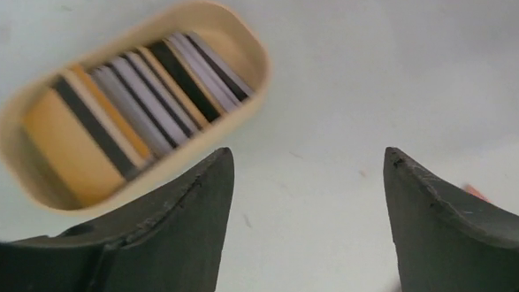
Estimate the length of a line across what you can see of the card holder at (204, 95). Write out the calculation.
Actual size ≈ 18.9 cm
Opposite edges: (15, 177), (261, 45)
Size in the image = √((261 - 15)² + (177 - 45)²) = 279 px
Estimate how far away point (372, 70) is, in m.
0.369
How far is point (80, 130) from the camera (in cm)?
25.5
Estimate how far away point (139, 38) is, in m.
0.296
